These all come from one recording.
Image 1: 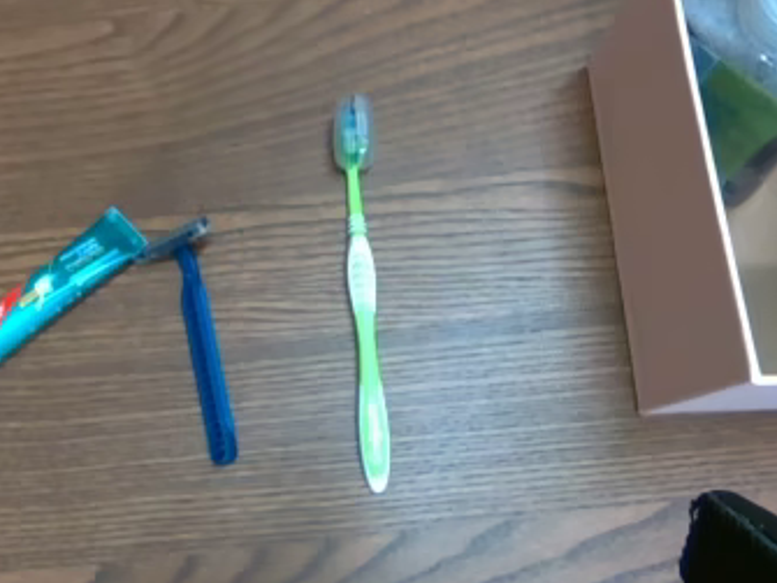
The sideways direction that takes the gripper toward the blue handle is left.
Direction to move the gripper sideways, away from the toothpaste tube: right.
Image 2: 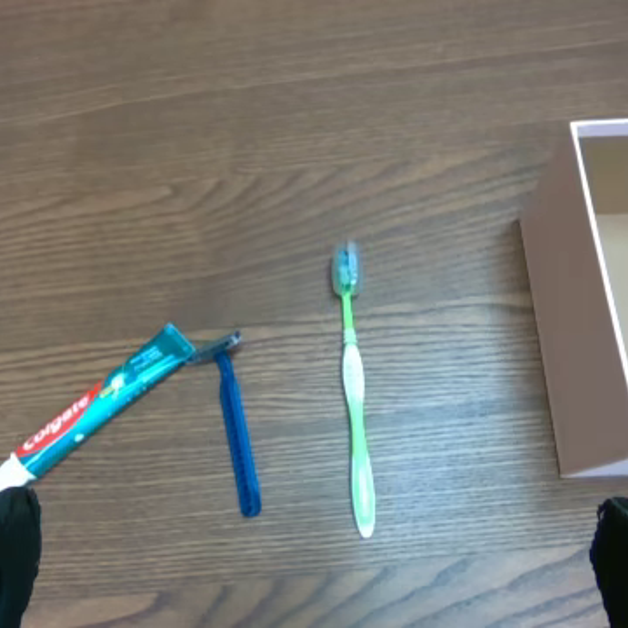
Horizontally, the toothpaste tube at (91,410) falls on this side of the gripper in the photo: left
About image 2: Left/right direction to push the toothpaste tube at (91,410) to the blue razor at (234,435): right.
